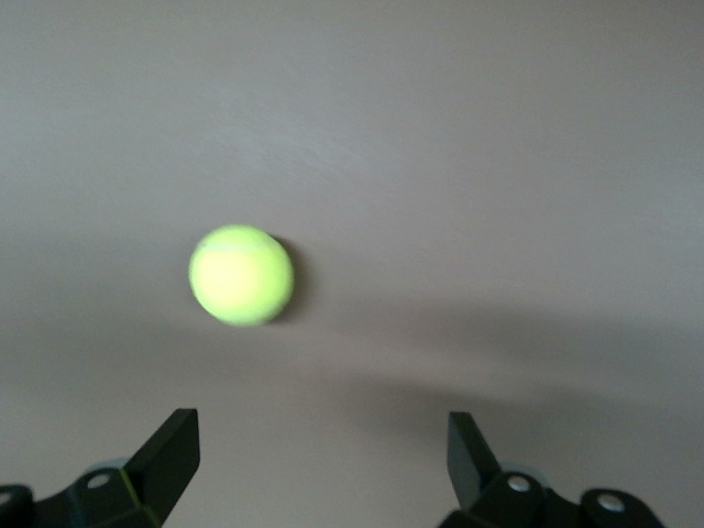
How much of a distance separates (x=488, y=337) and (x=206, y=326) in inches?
6.75

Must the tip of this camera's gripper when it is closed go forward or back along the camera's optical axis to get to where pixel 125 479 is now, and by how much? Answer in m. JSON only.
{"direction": "back", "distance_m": 0.056}

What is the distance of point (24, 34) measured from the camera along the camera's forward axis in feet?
0.91

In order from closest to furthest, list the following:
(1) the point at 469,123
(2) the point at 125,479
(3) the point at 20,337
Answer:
(2) the point at 125,479 < (1) the point at 469,123 < (3) the point at 20,337

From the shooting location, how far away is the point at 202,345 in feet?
0.88

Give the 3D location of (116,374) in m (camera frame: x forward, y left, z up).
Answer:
(0.279, 0.158, -0.072)

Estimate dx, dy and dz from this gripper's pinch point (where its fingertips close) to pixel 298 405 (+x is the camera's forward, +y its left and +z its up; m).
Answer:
(0.096, 0.024, -0.026)

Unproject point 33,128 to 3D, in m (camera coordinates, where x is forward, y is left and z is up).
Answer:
(0.278, 0.212, 0.091)

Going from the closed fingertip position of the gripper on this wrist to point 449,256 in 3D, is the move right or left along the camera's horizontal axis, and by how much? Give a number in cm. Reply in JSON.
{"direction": "right", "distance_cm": 6.5}

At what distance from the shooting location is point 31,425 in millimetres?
292

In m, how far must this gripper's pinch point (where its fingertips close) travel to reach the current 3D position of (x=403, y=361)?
0.09

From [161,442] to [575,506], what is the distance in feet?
0.37

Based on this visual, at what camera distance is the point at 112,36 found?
26.7 centimetres

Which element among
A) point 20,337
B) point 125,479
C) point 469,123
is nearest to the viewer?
point 125,479

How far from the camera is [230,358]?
0.27 m

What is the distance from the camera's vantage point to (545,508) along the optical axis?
98mm

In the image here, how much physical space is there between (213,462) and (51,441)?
12.0cm

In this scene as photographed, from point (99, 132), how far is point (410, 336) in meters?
0.23

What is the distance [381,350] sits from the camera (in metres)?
0.25

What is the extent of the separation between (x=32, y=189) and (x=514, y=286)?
313mm

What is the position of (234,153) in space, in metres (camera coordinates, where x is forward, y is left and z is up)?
(0.258, 0.073, 0.068)

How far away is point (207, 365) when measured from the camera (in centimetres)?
26.8

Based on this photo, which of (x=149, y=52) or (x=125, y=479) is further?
(x=149, y=52)

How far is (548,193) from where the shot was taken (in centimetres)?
23.3

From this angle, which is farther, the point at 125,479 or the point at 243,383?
the point at 243,383

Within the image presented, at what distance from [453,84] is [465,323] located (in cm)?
13.6

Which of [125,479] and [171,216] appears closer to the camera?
[125,479]
